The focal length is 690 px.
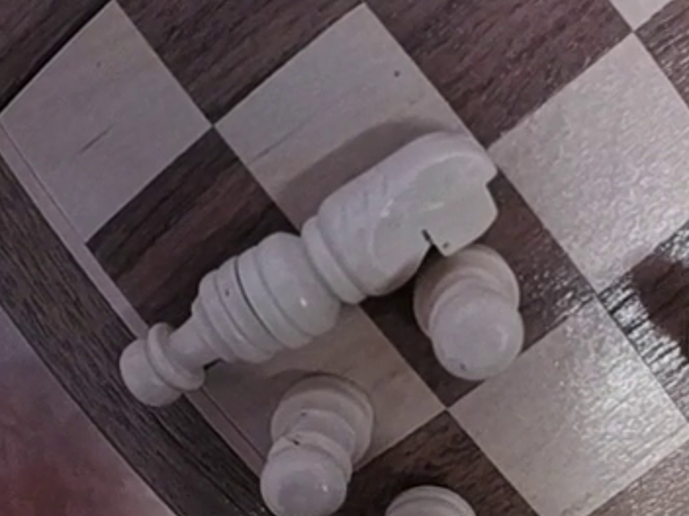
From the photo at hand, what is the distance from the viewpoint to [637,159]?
3.98 inches

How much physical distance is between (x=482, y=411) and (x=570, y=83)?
0.055 meters

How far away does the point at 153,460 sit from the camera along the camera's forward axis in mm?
119

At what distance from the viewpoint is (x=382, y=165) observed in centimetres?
9.5

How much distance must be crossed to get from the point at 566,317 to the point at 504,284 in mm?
17

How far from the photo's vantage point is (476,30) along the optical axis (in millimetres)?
100

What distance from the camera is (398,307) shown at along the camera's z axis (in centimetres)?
10.9

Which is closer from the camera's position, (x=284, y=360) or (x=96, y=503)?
(x=284, y=360)

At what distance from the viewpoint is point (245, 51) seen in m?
0.105

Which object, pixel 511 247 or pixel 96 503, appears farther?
pixel 96 503

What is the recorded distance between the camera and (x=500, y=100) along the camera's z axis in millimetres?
102

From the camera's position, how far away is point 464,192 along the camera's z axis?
93mm

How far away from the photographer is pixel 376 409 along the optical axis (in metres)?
0.113

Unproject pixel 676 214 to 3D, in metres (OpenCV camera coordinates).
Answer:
(0.053, -0.007, 0.102)

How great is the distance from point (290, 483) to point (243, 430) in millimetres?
30

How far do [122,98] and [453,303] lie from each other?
6.4 cm

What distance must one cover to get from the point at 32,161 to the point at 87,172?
0.037 ft

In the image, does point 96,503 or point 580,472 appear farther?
point 96,503

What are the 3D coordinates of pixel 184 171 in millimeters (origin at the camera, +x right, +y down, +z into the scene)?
(-26, -14, 109)

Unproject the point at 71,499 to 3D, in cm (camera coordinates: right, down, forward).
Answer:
(-6.6, 5.9, 15.3)

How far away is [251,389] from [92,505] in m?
0.070
